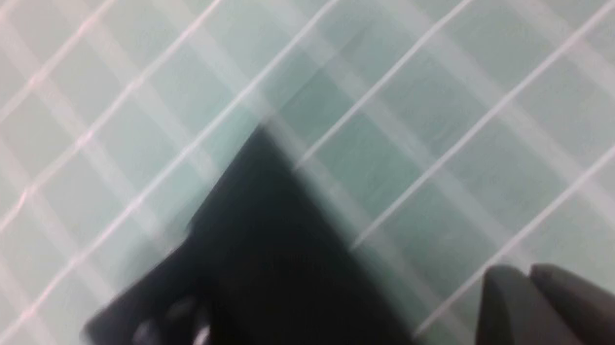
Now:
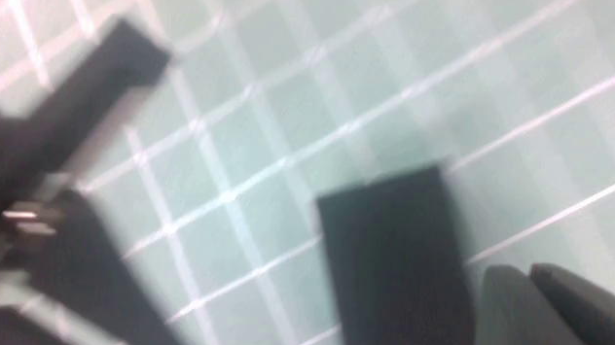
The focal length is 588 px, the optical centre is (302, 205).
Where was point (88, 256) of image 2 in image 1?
out of view
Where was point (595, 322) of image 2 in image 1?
on the gripper
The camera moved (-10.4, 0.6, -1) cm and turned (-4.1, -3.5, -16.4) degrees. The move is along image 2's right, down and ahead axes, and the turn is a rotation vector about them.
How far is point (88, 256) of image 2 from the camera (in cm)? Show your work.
In image 1: out of view, so can't triangulate
Depth ≈ 15.6 cm
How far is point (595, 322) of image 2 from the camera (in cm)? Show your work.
In image 1: it moves with the camera, so can't triangulate
Depth ≈ 9.4 cm
